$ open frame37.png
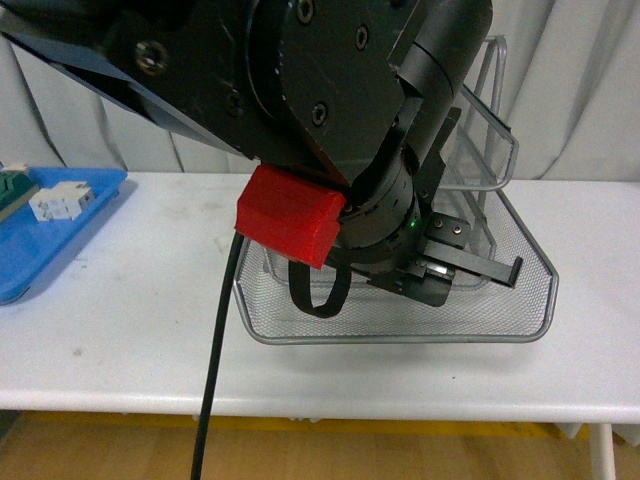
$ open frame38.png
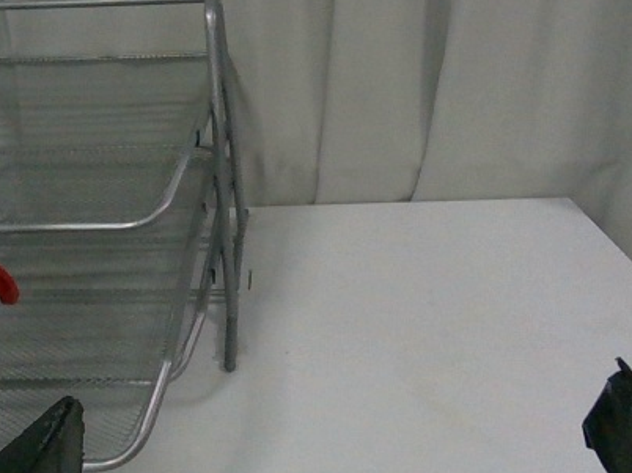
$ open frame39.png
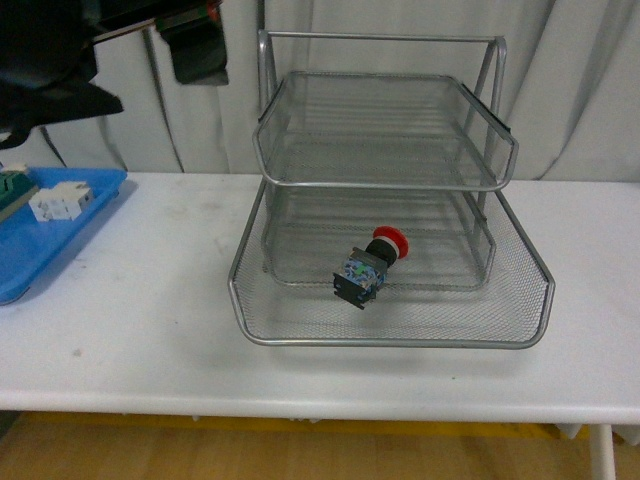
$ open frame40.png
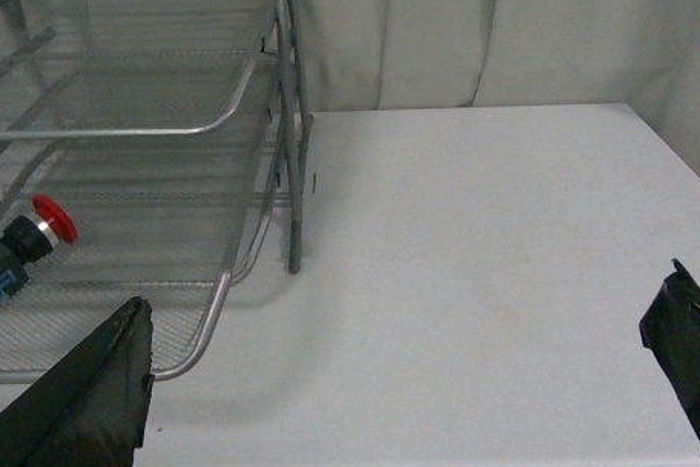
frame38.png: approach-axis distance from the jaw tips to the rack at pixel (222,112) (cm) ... 39.0
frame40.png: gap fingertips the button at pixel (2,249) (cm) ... 31.2
